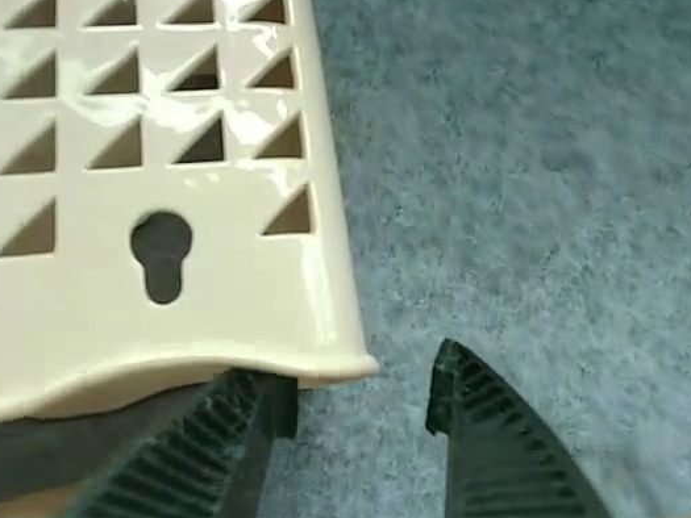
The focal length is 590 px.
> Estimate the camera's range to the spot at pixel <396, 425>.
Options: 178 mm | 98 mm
178 mm
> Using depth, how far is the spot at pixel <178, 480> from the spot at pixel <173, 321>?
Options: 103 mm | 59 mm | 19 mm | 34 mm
34 mm
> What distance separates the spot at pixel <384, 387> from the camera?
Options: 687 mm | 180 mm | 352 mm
180 mm
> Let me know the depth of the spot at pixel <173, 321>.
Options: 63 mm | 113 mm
113 mm
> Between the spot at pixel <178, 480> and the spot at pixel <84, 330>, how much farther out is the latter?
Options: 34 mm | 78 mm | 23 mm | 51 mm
23 mm
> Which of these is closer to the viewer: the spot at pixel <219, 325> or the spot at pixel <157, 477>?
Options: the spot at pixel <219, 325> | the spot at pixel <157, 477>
the spot at pixel <157, 477>
